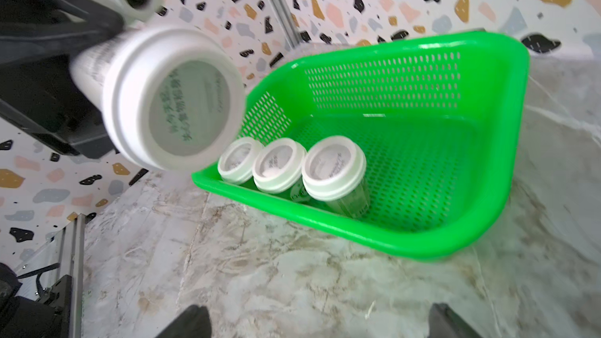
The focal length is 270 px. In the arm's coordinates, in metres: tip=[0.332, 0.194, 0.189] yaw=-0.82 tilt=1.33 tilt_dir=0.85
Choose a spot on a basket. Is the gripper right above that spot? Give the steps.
Basket: at (508, 135)
Going straight down, the gripper lands: below the picture
Offset right in the picture ~ 0.123 m
Offset up in the picture ~ 0.127 m
Picture right, in the arm's axes = (cos(yaw), sin(yaw)) = (cos(-0.82), sin(-0.82)) = (0.682, -0.731)
Picture up, in the arm's axes = (-sin(yaw), cos(yaw)) = (0.731, 0.682)
Move = offset right * picture right + offset up * picture up = 0.123 * (0.682, -0.731) + 0.127 * (0.731, 0.682) = (0.177, -0.003) m
Target = tip + move = (0.332, 0.194) + (0.177, -0.003) = (0.509, 0.191) m
Length of the move = sqrt(0.177**2 + (-0.003)**2) = 0.177 m
Lined up (within 0.02 m)? 0.177 >= 0.02, so no
